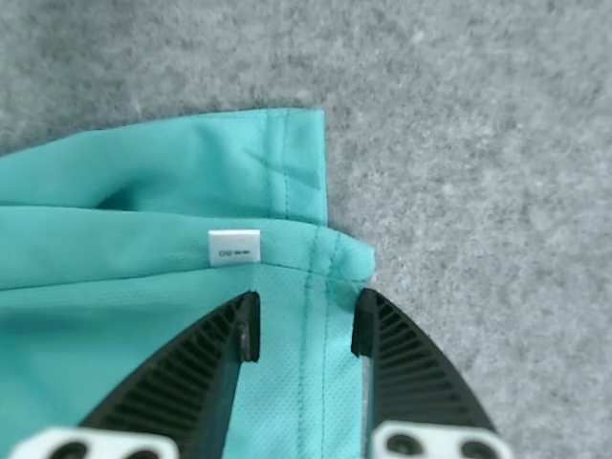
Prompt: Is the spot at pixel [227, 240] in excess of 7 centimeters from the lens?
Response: Yes

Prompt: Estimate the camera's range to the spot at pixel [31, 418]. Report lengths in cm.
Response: 13.3 centimeters

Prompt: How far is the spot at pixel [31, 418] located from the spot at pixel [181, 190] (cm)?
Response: 8.4 centimeters

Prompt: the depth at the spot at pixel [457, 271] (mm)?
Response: 143 millimeters

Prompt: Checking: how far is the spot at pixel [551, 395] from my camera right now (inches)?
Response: 5.5 inches

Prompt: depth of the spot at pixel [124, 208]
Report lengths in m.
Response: 0.138 meters

